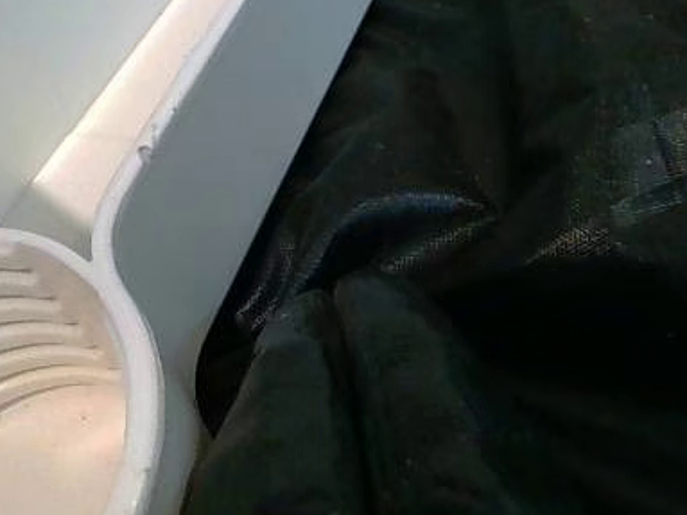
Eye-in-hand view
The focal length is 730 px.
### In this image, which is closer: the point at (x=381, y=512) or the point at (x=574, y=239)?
point at (x=381, y=512)

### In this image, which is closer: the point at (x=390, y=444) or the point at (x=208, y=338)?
point at (x=390, y=444)

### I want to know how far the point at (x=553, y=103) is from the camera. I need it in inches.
4.7

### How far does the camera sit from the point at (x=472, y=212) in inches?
4.5

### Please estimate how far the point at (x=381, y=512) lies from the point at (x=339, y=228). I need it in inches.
2.3

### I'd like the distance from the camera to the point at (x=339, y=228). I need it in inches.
4.4

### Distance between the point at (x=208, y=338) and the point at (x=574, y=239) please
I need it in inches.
2.0

